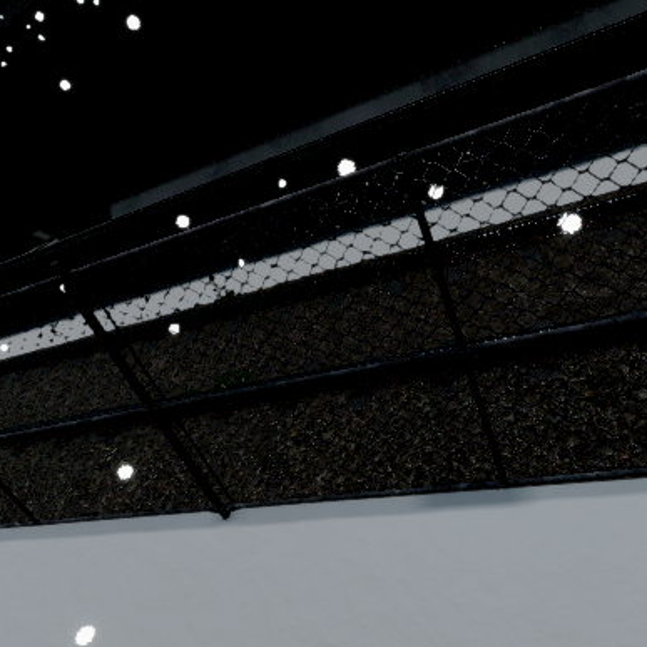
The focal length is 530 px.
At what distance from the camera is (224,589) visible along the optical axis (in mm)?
3634

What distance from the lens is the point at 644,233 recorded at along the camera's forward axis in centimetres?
500

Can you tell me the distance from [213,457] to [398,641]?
2373 millimetres

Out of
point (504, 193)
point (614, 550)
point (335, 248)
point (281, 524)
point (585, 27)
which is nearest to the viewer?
point (614, 550)

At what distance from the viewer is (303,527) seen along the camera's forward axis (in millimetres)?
3659

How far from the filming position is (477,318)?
486cm

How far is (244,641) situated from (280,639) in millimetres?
275

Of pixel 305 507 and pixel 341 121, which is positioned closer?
pixel 305 507

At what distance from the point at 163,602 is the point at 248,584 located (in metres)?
0.72

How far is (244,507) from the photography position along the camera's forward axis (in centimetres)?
392

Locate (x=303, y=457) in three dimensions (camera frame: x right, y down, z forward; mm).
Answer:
(-162, 1068, 4182)

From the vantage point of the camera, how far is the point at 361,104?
732 centimetres

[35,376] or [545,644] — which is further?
[35,376]

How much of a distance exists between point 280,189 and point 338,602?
20.7ft

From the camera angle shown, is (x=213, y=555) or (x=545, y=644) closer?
(x=545, y=644)

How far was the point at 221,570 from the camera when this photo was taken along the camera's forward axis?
3.74 meters

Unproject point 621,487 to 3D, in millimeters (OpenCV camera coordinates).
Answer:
(1681, 934, 3004)

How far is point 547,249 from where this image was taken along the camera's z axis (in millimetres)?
5431

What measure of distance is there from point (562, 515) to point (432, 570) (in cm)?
79

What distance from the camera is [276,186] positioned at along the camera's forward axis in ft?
26.9

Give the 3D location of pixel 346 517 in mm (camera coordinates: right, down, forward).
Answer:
(157, 1327, 3581)

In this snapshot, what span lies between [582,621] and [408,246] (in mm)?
5259

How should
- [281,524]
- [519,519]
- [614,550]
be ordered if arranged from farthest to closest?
[281,524] > [519,519] > [614,550]
